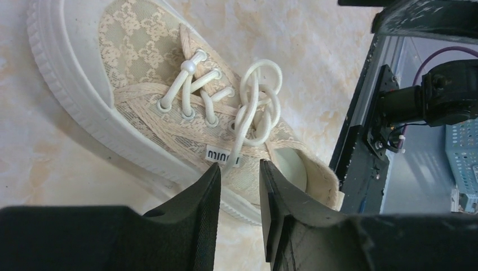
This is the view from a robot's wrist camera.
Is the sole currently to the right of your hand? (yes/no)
No

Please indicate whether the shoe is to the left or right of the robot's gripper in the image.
Left

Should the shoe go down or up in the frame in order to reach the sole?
Down

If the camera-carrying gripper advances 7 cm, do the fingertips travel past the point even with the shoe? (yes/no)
Yes

